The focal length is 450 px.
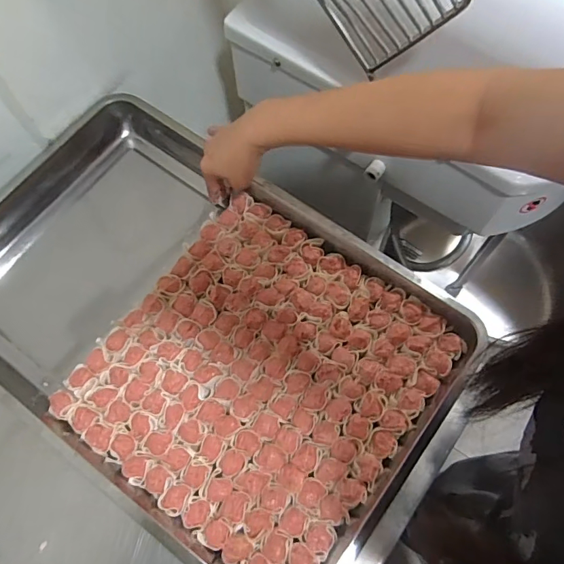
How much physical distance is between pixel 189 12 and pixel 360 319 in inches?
21.37

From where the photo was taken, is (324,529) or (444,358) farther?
(444,358)

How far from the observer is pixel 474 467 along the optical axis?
551 millimetres

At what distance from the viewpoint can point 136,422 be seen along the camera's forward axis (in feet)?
1.584

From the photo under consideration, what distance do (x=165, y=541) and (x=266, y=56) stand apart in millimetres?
615

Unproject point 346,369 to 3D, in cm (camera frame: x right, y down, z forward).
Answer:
(7.5, 10.3, 50.4)

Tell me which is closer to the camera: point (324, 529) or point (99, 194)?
point (324, 529)

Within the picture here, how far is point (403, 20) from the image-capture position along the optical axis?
1.525ft

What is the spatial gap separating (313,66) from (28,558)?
0.666 m

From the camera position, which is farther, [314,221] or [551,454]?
[314,221]

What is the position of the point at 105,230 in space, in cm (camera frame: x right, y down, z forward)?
(-32.4, -8.9, 85.2)

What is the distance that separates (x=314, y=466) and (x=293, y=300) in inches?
7.51

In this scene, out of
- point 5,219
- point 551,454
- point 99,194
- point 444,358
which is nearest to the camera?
point 551,454

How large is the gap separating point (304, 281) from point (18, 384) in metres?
0.357

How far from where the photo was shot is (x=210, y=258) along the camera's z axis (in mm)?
554

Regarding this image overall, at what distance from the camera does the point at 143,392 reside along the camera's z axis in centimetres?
49.7

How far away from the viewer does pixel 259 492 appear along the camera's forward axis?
1.477 ft

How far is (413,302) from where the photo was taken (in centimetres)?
52.5

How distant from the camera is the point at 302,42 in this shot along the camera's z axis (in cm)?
62.4

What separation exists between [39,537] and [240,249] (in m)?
0.391

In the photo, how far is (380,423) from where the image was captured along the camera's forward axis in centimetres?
47.4

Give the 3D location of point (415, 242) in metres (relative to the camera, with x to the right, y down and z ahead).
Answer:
(0.329, -0.090, 1.110)

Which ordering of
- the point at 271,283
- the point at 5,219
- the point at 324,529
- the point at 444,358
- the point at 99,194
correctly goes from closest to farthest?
the point at 324,529, the point at 444,358, the point at 271,283, the point at 5,219, the point at 99,194
